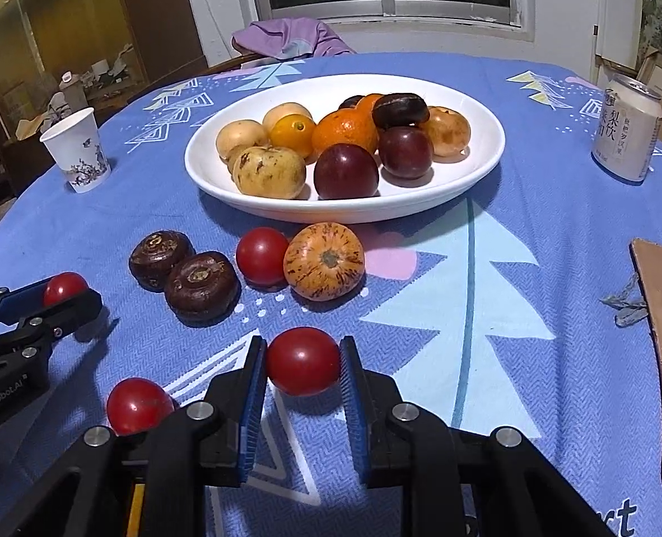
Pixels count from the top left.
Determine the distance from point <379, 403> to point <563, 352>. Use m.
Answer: 0.115
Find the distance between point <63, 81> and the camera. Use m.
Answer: 0.852
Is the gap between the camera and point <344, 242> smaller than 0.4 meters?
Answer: yep
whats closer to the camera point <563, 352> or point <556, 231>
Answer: point <563, 352>
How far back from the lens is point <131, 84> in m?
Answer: 1.011
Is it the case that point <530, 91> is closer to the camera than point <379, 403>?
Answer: nope
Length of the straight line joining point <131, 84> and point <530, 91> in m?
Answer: 1.291
